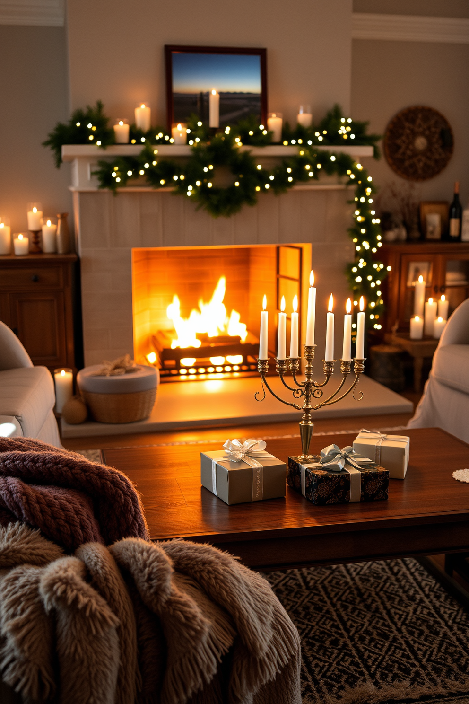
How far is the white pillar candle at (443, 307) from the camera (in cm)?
455.1
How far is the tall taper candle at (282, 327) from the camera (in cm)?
188.5
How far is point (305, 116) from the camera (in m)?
4.160
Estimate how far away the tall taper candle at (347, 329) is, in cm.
188.4
